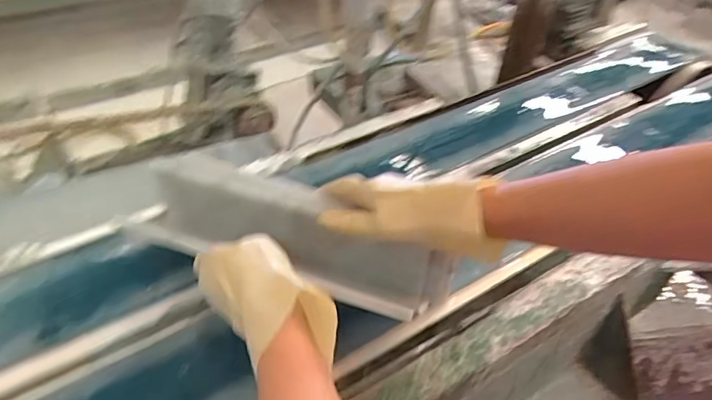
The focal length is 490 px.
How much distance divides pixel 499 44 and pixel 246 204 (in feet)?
7.674

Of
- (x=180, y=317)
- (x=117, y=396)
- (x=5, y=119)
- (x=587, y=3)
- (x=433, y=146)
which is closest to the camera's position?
(x=117, y=396)

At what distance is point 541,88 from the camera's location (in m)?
0.849

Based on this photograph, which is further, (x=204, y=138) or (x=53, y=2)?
(x=53, y=2)

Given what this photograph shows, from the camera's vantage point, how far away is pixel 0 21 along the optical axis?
2.104 meters

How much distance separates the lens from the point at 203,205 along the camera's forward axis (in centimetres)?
52.8

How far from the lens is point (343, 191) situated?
46.8 cm

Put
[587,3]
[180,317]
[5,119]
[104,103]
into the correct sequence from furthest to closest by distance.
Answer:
[104,103] → [5,119] → [587,3] → [180,317]

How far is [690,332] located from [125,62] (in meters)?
2.448

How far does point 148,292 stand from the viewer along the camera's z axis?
1.705 ft

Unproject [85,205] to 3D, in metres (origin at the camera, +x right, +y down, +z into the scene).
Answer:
(-0.410, 0.008, 0.749)

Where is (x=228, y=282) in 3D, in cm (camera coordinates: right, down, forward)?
(-9.5, 6.1, 36.9)

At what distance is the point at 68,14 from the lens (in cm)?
226.0

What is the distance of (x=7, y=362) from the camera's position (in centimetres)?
46.2

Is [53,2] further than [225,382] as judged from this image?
Yes

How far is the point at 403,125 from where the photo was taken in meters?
0.756

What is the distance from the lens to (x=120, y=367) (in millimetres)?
466

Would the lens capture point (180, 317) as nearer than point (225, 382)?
No

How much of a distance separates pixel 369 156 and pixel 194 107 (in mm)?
929

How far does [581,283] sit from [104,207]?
67.9cm

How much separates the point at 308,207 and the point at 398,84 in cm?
83.1

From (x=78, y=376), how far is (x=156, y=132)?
4.913 ft

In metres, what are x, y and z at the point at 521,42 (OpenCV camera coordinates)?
(0.302, -0.289, 0.903)
